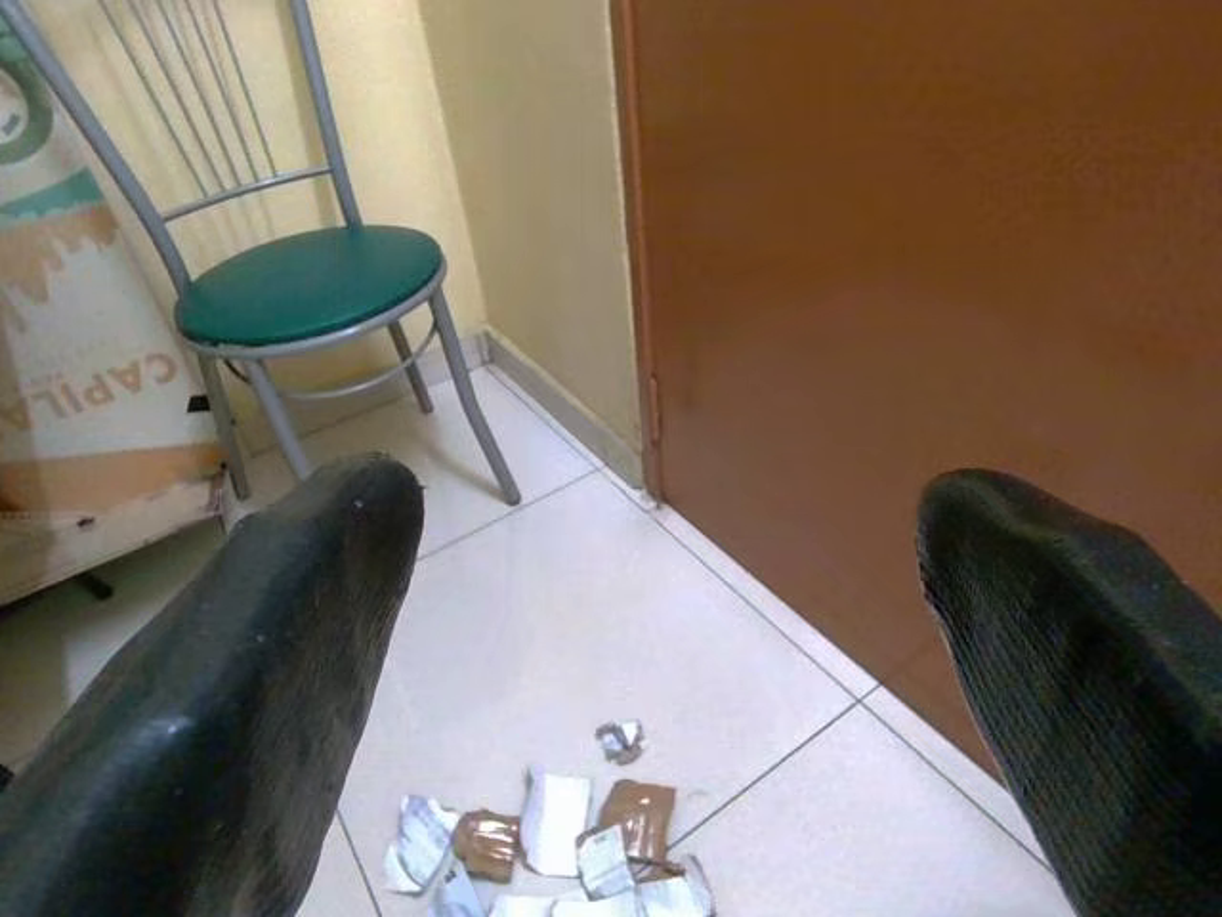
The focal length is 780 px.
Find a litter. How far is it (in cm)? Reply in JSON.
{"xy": [426, 826], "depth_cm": 82.7}
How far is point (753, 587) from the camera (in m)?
1.037
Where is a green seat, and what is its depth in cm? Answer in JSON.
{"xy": [308, 285], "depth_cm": 97.3}
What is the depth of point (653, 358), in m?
1.030
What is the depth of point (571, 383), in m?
1.287
